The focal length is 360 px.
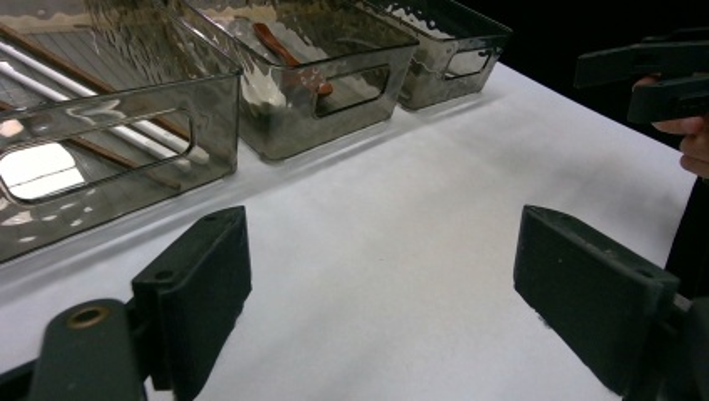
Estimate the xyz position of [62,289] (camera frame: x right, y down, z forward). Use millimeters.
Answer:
(-138, 42, 170)

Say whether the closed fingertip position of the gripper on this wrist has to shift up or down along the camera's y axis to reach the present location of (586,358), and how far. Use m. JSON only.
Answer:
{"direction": "down", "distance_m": 0.025}

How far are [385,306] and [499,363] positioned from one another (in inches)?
2.66

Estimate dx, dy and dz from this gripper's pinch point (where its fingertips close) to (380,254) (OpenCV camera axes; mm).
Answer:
(7, 27, 117)

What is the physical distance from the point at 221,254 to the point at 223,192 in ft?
0.55

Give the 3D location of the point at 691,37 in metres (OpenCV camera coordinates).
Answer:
(0.248, -0.120, 0.266)

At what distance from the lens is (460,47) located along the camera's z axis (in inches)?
13.98

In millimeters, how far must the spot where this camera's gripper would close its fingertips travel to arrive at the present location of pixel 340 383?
96

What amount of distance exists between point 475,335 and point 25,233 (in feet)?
0.77

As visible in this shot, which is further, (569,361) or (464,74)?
(464,74)

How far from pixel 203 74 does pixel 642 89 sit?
0.28 m

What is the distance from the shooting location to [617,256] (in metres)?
0.07

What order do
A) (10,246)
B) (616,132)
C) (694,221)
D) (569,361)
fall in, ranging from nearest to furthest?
1. (10,246)
2. (569,361)
3. (694,221)
4. (616,132)

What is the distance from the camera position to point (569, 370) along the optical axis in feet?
0.66

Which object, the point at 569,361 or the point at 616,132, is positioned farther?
the point at 616,132

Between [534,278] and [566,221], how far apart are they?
0.02 metres

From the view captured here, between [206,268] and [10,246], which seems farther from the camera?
[10,246]

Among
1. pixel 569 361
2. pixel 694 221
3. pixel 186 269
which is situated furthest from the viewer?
pixel 694 221

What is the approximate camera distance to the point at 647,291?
60mm

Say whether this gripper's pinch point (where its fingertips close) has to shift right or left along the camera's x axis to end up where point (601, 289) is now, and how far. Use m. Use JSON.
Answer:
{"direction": "right", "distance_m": 0.038}

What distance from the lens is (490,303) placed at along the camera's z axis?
0.22m

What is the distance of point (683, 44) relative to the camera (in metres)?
0.26

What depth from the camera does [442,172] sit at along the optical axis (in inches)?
12.31

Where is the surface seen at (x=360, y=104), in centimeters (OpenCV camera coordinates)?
(0.5, -8.0, 30.1)

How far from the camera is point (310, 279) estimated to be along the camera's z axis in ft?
0.67

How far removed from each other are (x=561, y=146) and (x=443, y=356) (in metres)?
0.32

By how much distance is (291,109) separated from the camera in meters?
0.24
